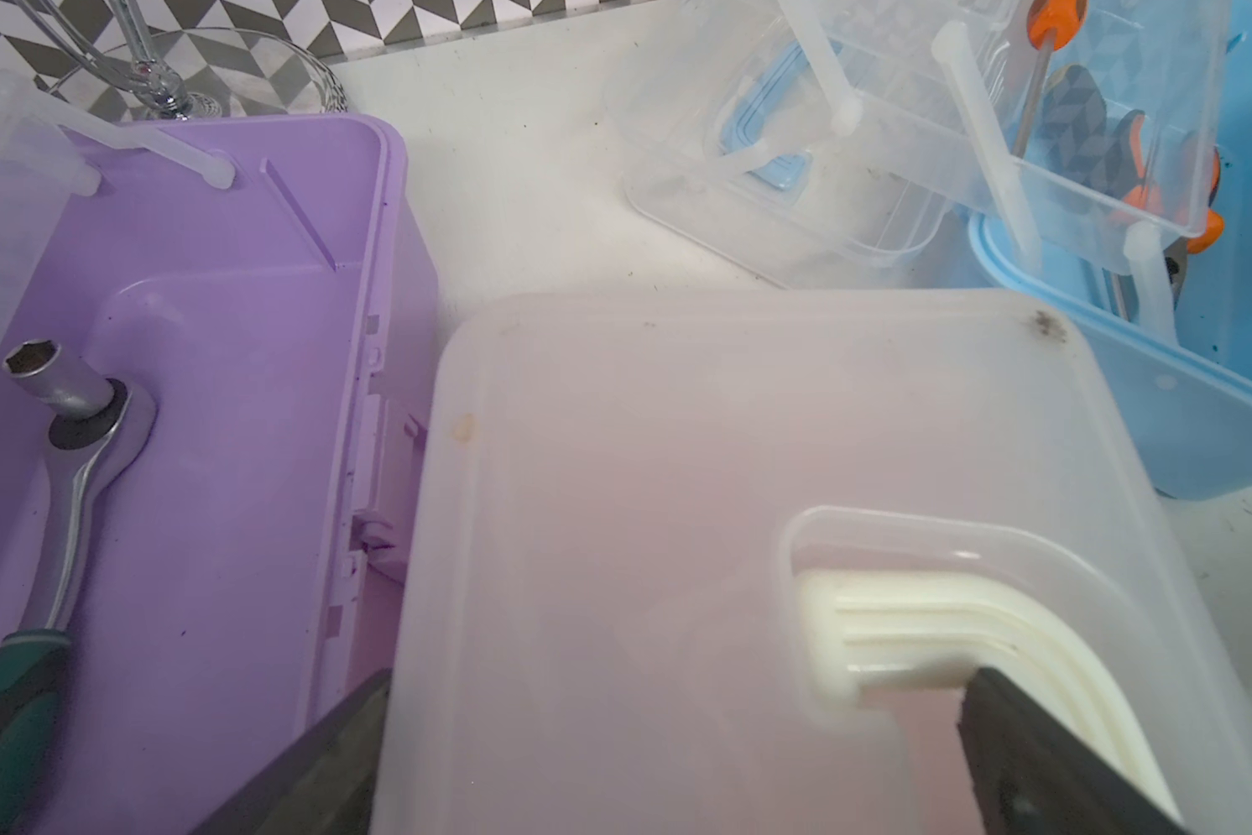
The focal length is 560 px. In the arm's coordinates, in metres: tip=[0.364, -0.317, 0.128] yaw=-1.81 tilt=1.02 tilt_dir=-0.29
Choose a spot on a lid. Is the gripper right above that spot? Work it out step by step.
Lid: at (673, 451)
Going straight down, the gripper lands at: (619, 698)
Error right in the picture ≈ 0.005 m
Error up in the picture ≈ 0.037 m
Picture right, in the arm's axes = (cos(yaw), sin(yaw)) = (cos(-1.81), sin(-1.81)) = (-0.237, -0.972)
Picture up, in the arm's axes = (-sin(yaw), cos(yaw)) = (0.972, -0.237)
Move = error right * picture right + error up * picture up = 0.005 * (-0.237, -0.972) + 0.037 * (0.972, -0.237) = (0.035, -0.014) m
New position = tip + move = (0.364, -0.317) + (0.035, -0.014) = (0.399, -0.331) m
Length of the move = sqrt(0.035^2 + (-0.014)^2) = 0.038 m
Lined up (within 0.02 m)? 0.038 >= 0.02, so no
